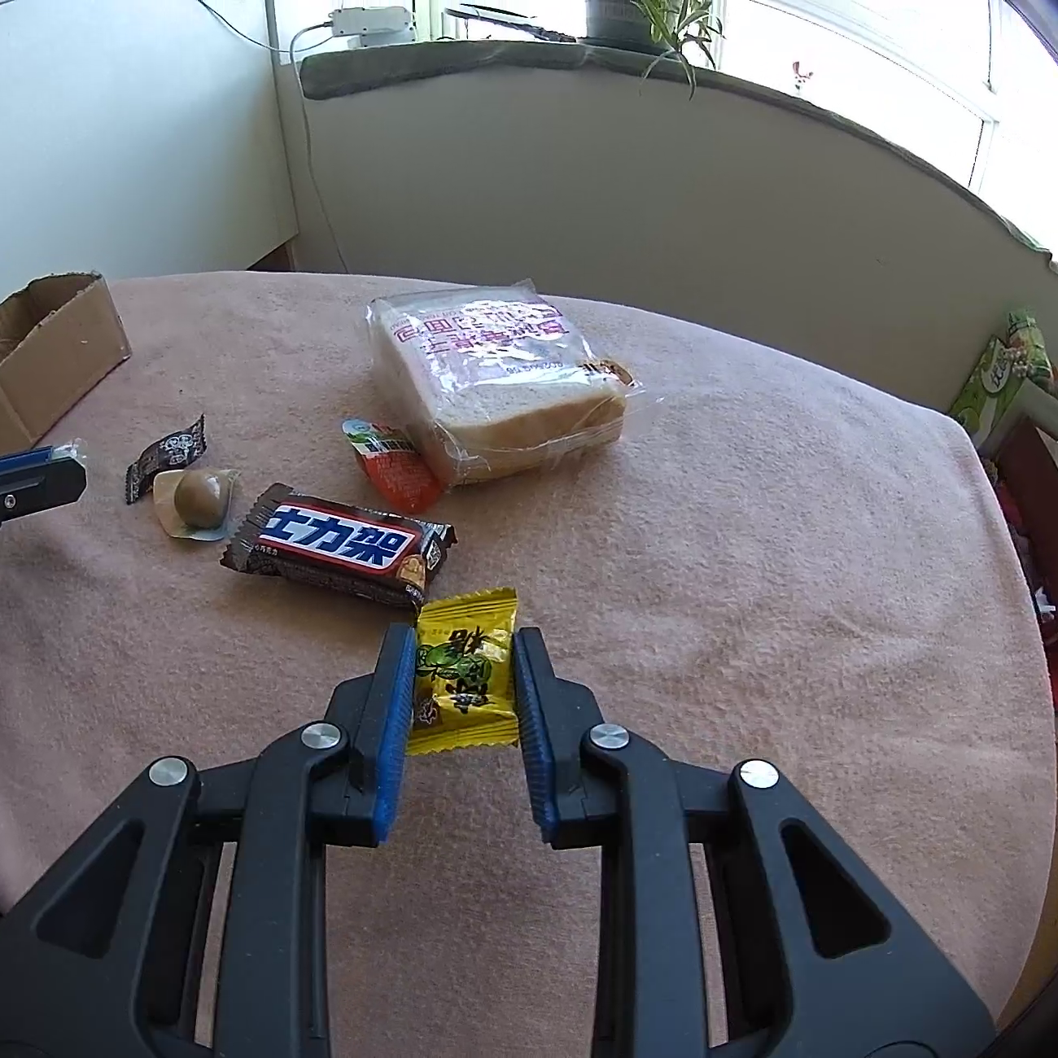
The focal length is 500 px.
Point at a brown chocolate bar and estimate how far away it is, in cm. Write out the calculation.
Pixel: (365, 553)
Opposite edges: (328, 588), (349, 506)
Apparent size = √((349 − 328)² + (588 − 506)²) = 85 px
True size ≈ 2.9 cm
Distance = focal length × true size / apparent size = 500 × 2.9 / 85 = 17.1 cm
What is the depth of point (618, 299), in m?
0.646
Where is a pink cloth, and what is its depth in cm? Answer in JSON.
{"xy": [786, 570], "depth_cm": 16.4}
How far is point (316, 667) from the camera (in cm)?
15.1
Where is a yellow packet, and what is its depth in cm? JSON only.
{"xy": [465, 633], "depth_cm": 11.9}
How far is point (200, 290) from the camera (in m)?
0.333
